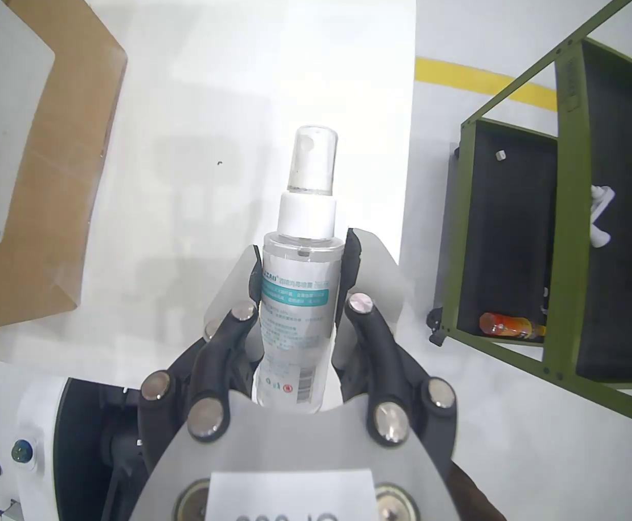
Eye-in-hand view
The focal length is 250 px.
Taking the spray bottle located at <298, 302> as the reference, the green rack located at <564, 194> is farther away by 0.343 metres.
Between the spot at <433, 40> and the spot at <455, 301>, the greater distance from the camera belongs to the spot at <433, 40>.
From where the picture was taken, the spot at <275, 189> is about 0.212 metres away.
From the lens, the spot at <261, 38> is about 0.211 metres away.
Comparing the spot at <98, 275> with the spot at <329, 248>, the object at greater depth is the spot at <98, 275>.
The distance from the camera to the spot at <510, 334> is 0.721 metres.
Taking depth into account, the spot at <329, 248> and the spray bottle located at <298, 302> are 0.027 metres apart.
